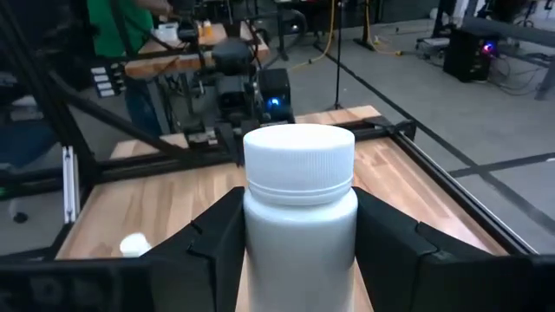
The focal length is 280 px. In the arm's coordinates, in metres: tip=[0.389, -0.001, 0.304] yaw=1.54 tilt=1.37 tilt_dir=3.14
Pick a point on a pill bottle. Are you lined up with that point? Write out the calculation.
Pill bottle: at (299, 204)
Spot straight below the gripper: (303, 201)
Error right in the image ≈ -0.001 m
Error up in the image ≈ -0.023 m
Image right, in the arm's axes = (cos(yaw), sin(yaw)) = (cos(1.54), sin(1.54)) = (0.031, 1.000)
Image up, in the arm's axes = (-sin(yaw), cos(yaw)) = (-1.000, 0.031)
Move = error right × image right + error up × image up = -0.001 × (0.031, 1.000) + (-0.023) × (-1.000, 0.031) = (0.023, -0.002) m
New position = tip + move = (0.389, -0.001) + (0.023, -0.002) = (0.412, -0.003) m
Distance to move = √(0.023² + (-0.002)²) = 0.023 m
Lined up (within 0.02 m)? 0.023 ≥ 0.02, so no
